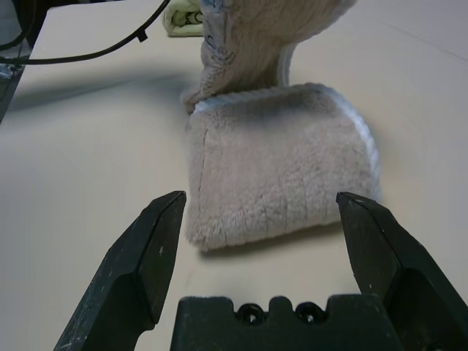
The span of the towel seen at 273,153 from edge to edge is 13 cm.
